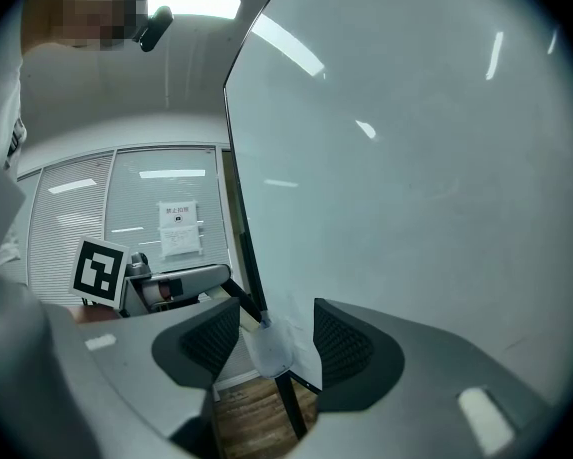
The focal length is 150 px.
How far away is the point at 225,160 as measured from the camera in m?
1.448

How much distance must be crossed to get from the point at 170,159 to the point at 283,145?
155.1cm

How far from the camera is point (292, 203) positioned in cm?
20.0

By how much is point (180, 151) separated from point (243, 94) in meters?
1.401

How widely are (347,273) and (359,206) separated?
6.7cm

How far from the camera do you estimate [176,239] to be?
3.402 feet

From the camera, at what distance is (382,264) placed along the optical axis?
117 millimetres

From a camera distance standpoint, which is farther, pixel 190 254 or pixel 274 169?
pixel 190 254

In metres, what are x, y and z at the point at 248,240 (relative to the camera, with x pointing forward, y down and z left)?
(0.320, 0.024, 0.082)

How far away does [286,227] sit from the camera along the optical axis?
0.217m

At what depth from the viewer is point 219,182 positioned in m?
1.348

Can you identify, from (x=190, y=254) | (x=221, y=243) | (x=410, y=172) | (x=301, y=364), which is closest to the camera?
(x=410, y=172)

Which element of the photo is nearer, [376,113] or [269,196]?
[376,113]

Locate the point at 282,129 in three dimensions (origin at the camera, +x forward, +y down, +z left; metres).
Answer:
(0.196, -0.145, 0.004)

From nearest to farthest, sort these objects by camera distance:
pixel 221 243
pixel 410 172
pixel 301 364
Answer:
1. pixel 410 172
2. pixel 301 364
3. pixel 221 243

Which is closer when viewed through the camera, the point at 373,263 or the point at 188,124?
the point at 373,263

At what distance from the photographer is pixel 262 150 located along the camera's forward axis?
0.244 metres

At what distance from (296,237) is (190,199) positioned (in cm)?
132.8

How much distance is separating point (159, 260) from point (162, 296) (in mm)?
1188

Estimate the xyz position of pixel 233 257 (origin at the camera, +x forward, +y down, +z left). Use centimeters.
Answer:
(125.4, 24.6, 46.1)

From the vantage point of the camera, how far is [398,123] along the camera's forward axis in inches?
3.50

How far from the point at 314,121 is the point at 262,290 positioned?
30.1cm

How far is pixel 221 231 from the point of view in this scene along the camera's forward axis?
1.262m
